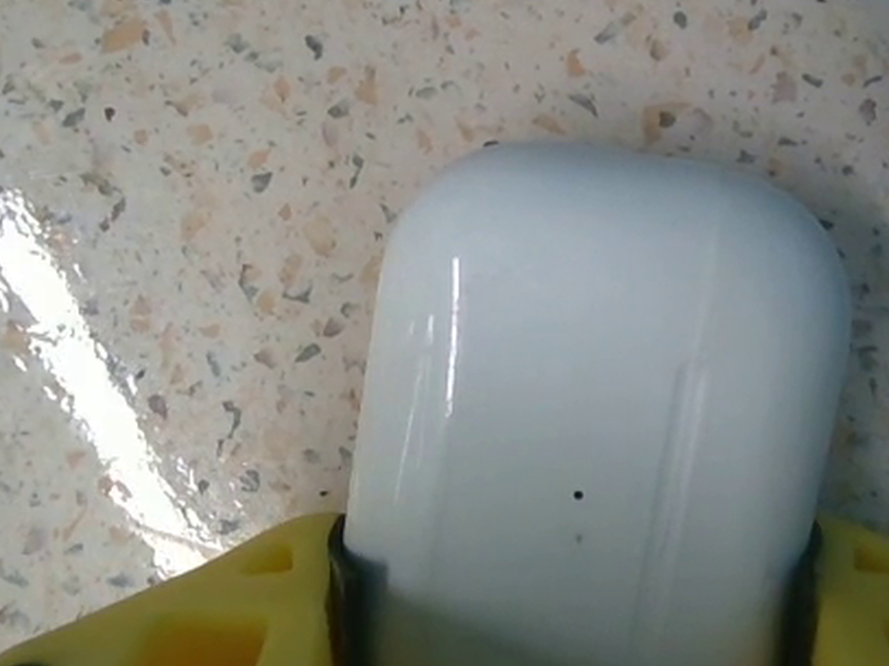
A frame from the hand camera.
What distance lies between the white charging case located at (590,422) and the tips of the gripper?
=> 2.7 centimetres.
